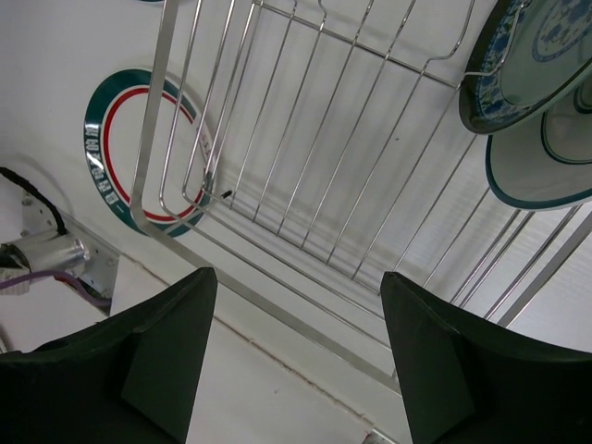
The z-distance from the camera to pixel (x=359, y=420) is 44.0 cm.
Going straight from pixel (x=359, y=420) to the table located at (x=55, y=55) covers 59.3 cm.
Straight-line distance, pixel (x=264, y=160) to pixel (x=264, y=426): 37.2 cm.
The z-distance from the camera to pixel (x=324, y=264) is 39.4 cm.
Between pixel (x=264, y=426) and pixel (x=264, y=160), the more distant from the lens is pixel (x=264, y=426).
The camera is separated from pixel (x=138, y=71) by 39.6 cm.
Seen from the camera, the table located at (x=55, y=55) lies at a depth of 45.6 cm.
